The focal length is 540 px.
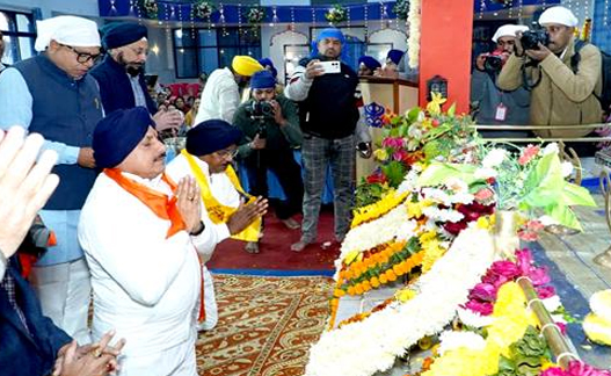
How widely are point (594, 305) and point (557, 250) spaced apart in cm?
63

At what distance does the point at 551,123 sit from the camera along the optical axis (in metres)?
3.61

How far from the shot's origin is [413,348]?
197cm

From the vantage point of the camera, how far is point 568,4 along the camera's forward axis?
1112cm

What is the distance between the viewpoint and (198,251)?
7.40ft

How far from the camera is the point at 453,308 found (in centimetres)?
164

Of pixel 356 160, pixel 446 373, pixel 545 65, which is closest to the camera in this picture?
pixel 446 373

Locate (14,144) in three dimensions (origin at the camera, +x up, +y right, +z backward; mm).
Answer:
(60, -401, -757)

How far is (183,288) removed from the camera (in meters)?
1.88

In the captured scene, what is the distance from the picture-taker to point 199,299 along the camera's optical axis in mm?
2301

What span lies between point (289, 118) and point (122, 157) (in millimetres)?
3142

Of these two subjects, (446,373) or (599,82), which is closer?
(446,373)

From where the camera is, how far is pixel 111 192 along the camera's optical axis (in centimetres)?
180

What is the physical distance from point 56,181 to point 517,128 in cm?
319

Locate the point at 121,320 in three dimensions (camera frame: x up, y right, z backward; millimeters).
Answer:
(-445, -618, -1849)

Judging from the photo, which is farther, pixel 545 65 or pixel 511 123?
pixel 511 123

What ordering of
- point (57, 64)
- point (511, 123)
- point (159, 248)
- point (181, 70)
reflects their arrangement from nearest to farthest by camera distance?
point (159, 248) → point (57, 64) → point (511, 123) → point (181, 70)

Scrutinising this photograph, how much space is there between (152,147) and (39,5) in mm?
11793

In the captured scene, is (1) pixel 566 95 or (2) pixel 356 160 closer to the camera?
(1) pixel 566 95

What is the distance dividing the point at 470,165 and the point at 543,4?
493 inches

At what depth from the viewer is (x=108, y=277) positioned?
1.86 metres

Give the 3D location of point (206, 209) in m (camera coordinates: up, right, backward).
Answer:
(-0.10, -0.47, -2.59)

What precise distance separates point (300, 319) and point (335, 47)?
2.08m
